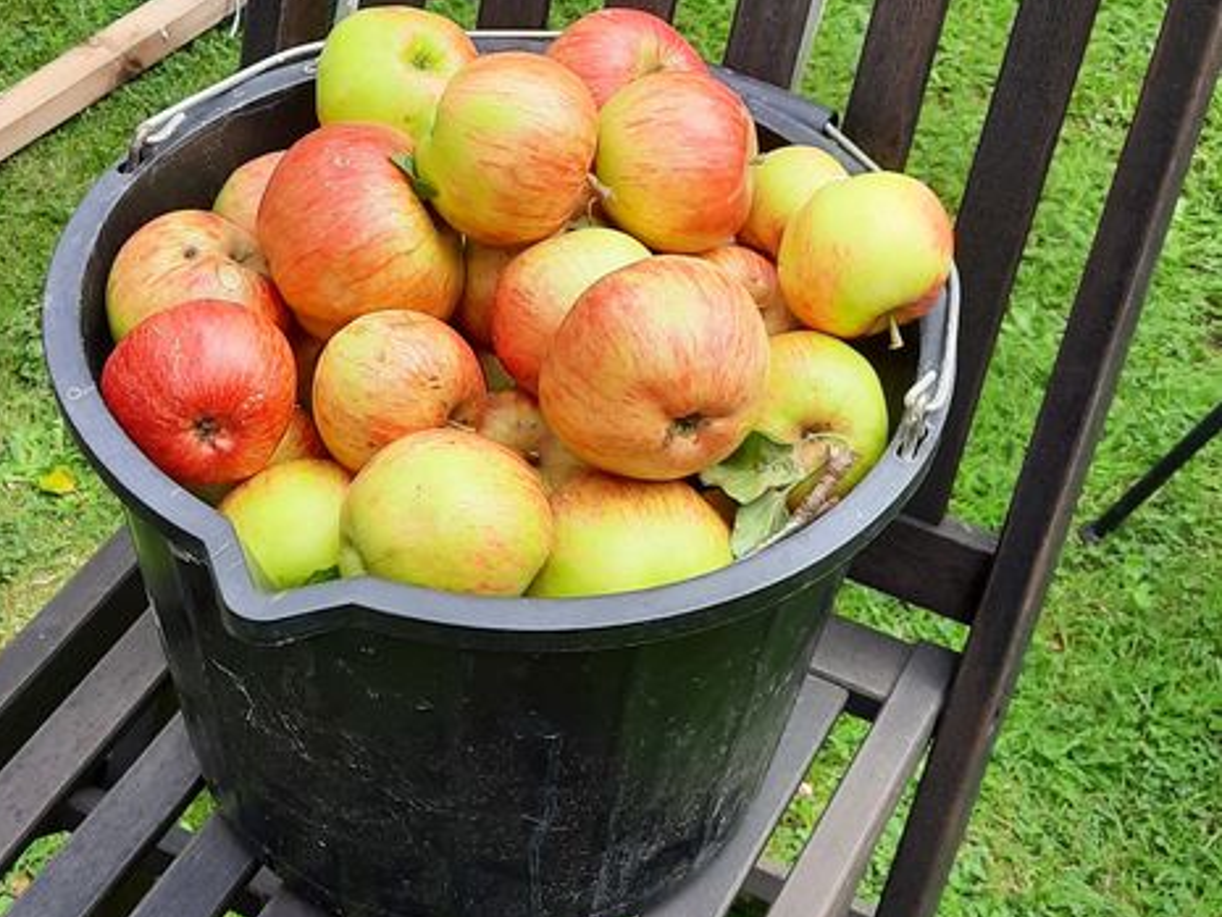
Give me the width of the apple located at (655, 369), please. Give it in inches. 3.1 in
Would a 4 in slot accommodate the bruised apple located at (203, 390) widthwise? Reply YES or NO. YES
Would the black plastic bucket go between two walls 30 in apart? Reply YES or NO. YES
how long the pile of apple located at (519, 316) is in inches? Estimated 12.0 in.
